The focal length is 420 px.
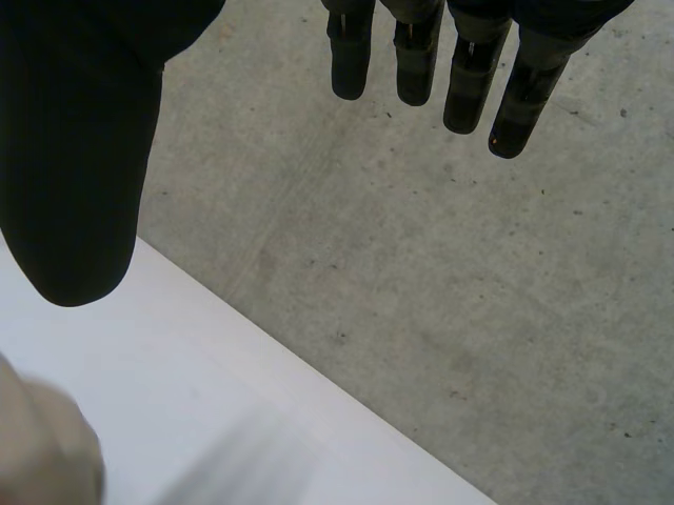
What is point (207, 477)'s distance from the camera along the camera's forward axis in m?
0.386

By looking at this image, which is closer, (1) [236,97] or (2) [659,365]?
(2) [659,365]

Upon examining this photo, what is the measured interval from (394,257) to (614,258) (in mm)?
322

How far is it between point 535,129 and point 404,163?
198 millimetres

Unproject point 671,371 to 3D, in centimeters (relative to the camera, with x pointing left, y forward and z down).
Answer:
(-48.8, 59.3, 17.8)

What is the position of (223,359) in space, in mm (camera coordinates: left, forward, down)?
(153, 579, 154)

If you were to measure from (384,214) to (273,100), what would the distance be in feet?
0.906

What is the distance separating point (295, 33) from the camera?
69.9 centimetres

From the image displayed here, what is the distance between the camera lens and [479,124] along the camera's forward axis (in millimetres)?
635

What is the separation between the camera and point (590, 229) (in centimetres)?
60.8

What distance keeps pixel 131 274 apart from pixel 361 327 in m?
0.380

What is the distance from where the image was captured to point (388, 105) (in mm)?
669

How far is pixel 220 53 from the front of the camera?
2.407 ft

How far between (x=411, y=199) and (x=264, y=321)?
33.1cm

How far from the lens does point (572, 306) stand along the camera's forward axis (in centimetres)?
62.0

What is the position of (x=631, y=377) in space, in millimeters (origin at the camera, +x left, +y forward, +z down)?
(-440, 606, 189)

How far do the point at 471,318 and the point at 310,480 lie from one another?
13.62 inches

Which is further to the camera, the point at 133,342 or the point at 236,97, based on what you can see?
the point at 236,97

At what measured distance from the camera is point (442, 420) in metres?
0.675

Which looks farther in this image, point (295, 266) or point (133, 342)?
point (295, 266)

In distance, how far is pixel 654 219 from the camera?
0.588 m
